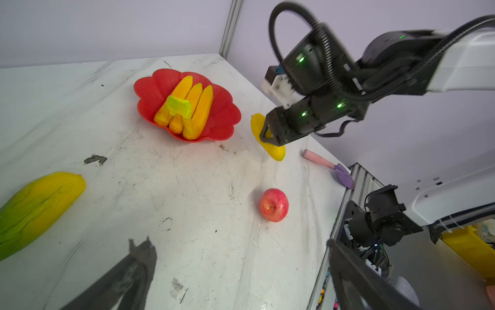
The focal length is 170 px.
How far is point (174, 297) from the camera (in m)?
0.246
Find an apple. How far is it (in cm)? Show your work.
Pixel: (274, 202)
Endpoints: (260, 200), (288, 209)
Size in the image = √((288 - 260)² + (209 - 200)²) = 29 px
Actual size ≈ 5.8 cm
Distance = focal length × actual size / size in the image = 170 × 5.8 / 29 = 34.0 cm
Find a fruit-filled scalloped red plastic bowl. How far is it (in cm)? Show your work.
Pixel: (153, 88)
Endpoints: (141, 78), (233, 133)
Size in the image = √((233 - 141)² + (133 - 78)²) = 107 px
Actual size ≈ 24.6 cm
Distance = focal length × actual size / size in the image = 170 × 24.6 / 107 = 39.1 cm
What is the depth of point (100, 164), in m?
0.312
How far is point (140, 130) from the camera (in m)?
0.385
